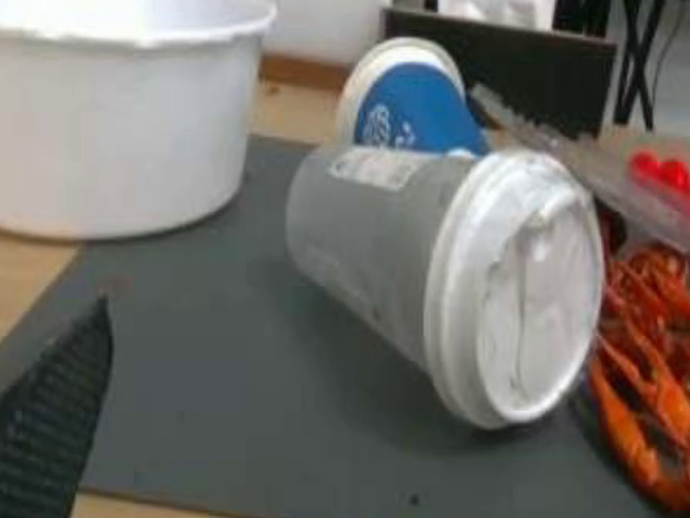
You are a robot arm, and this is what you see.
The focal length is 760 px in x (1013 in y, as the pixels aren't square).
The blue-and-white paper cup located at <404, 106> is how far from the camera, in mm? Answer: The camera is separated from the blue-and-white paper cup located at <404, 106> by 447 mm.
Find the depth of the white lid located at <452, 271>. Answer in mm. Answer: From where the picture was taken, the white lid located at <452, 271> is about 279 mm away.
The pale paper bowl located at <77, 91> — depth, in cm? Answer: The z-distance from the camera to the pale paper bowl located at <77, 91> is 38.3 cm.
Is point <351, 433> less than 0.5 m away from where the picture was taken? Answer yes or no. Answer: yes
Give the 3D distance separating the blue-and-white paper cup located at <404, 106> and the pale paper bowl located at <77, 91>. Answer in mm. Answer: A string stretched from the blue-and-white paper cup located at <404, 106> to the pale paper bowl located at <77, 91> would measure 183 mm.
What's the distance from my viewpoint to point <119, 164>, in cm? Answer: Point <119, 164> has a depth from the camera of 40.7 cm.
